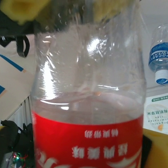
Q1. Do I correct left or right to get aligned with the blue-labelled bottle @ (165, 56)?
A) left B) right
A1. B)

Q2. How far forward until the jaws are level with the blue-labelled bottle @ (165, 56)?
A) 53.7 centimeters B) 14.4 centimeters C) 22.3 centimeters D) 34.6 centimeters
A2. C)

